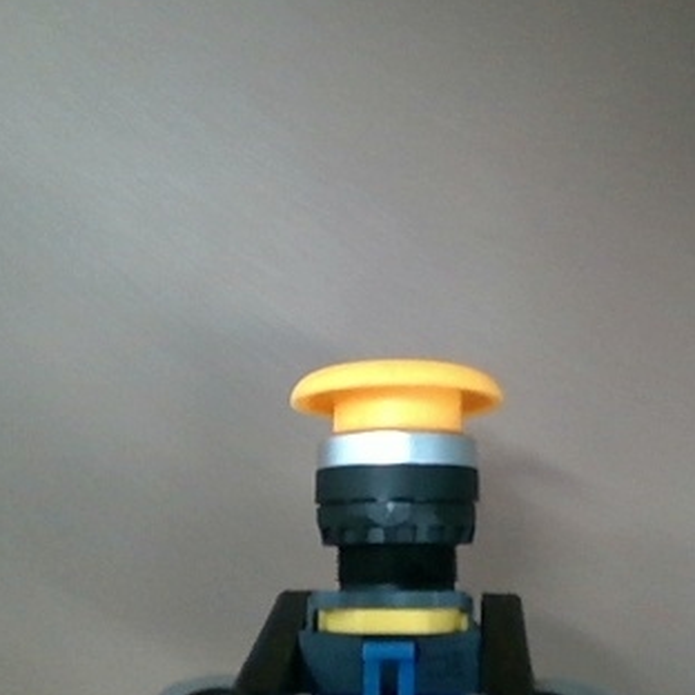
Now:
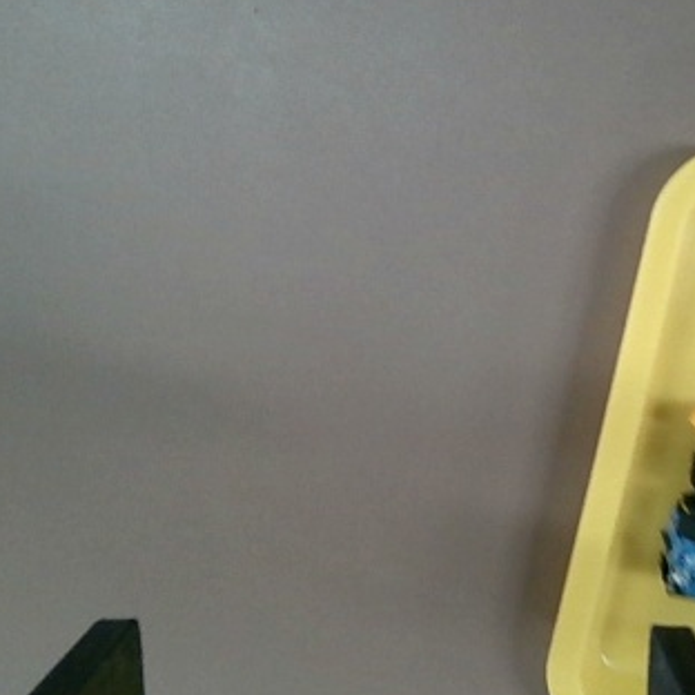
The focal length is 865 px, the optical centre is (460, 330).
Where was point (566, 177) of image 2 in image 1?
out of view
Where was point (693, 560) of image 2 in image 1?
out of view
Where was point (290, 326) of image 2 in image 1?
out of view
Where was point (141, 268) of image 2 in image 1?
out of view
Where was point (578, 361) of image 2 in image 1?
out of view
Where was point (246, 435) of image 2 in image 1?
out of view
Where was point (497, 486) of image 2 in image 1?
out of view
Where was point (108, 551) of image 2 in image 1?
out of view
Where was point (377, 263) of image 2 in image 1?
out of view
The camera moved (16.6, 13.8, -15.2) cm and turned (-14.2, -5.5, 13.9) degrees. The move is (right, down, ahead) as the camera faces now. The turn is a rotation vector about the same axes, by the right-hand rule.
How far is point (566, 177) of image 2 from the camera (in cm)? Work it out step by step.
In image 1: out of view, so can't triangulate
Depth by eye ≈ 36.6 cm
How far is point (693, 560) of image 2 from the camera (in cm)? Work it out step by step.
In image 1: out of view, so can't triangulate
Depth by eye ≈ 35.8 cm
